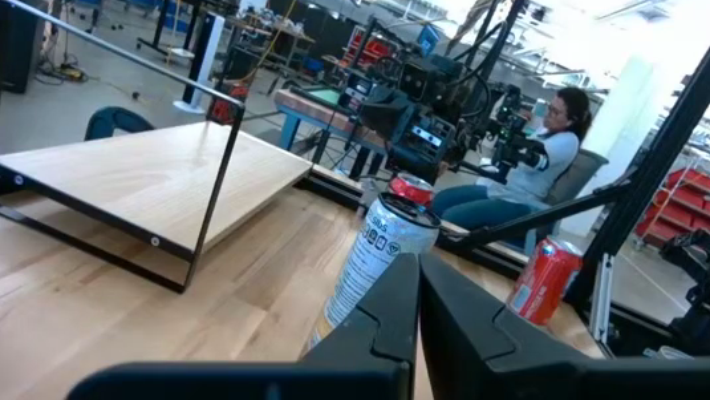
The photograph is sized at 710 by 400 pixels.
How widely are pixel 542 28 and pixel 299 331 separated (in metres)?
4.426

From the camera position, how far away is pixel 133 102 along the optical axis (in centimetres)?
356.1

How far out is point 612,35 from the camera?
3.818 metres

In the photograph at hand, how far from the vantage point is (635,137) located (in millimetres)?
3131

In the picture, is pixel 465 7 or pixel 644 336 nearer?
pixel 644 336

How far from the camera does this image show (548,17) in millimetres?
3958

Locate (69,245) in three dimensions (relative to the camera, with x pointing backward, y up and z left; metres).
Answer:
(-0.390, -0.040, 0.250)

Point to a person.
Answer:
[558,122]

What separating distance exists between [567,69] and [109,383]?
466.2 centimetres

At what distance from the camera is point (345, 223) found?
2.282ft

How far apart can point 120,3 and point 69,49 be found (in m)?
0.996

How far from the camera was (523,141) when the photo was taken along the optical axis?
1.741 metres

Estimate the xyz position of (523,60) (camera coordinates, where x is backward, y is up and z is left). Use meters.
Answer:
(-4.052, 1.347, -1.634)

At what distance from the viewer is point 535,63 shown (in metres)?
4.022

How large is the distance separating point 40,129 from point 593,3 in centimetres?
446.9

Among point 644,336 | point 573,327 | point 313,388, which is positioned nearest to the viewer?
point 313,388

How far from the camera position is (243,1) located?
14.049 feet

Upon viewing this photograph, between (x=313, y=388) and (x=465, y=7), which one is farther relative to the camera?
(x=465, y=7)
